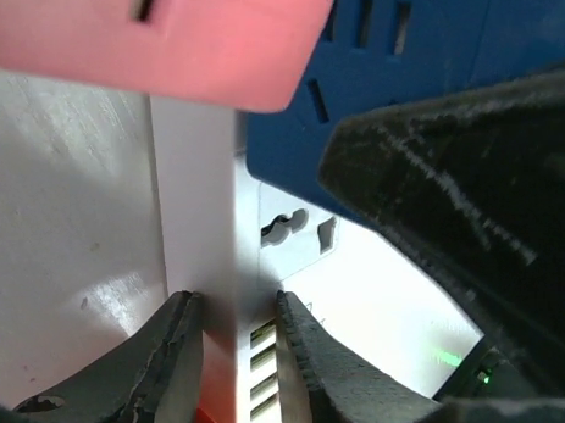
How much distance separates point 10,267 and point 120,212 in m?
0.03

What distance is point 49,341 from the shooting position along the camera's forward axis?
0.14m

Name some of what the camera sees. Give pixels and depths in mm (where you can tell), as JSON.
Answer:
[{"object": "blue cube socket", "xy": [475, 26], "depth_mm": 81}, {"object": "narrow white plug", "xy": [206, 233], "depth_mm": 132}, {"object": "pink adapter", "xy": [23, 6]}]

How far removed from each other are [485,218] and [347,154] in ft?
0.08

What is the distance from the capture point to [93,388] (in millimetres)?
76

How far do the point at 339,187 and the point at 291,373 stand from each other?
36mm

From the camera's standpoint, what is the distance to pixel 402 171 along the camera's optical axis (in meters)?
0.08

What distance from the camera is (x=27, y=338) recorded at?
132mm

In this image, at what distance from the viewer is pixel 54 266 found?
13.1 cm

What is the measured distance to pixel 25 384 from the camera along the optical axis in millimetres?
136

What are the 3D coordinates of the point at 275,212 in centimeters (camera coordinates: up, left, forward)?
(0.0, 0.2, 13.0)

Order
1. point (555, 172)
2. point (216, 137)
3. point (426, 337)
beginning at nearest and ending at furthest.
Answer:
point (555, 172) → point (216, 137) → point (426, 337)

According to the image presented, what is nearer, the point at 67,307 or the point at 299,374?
the point at 299,374

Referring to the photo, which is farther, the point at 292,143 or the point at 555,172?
the point at 292,143

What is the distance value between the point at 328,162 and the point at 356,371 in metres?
0.04

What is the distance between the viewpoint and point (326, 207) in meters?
0.11

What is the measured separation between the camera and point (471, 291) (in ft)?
0.26

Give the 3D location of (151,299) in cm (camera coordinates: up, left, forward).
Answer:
(-2.6, 4.0, 15.7)
